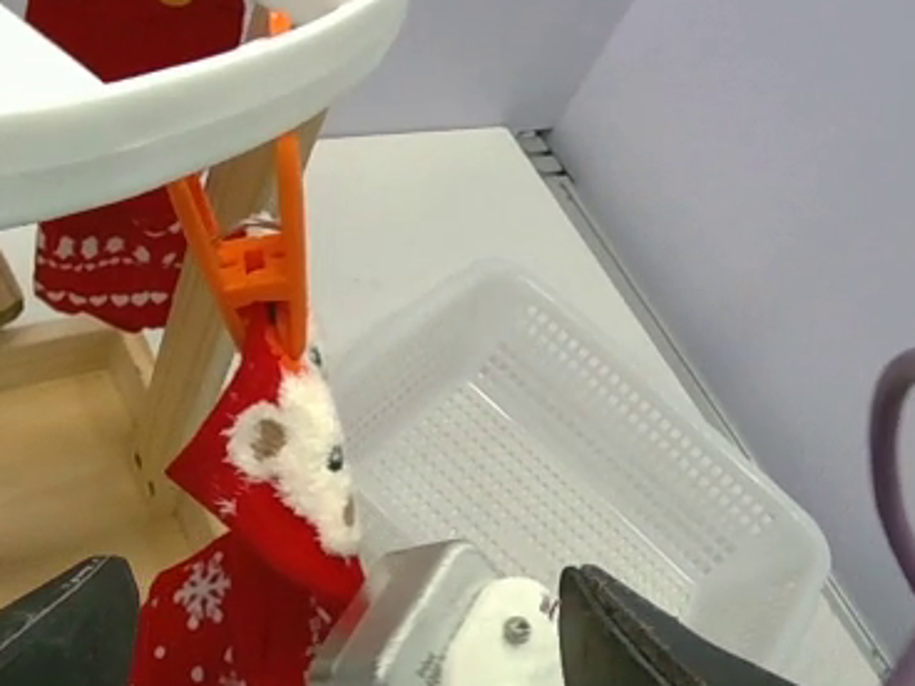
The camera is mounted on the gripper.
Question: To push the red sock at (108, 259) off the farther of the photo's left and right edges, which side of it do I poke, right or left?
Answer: left

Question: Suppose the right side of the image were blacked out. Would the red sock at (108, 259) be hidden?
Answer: no

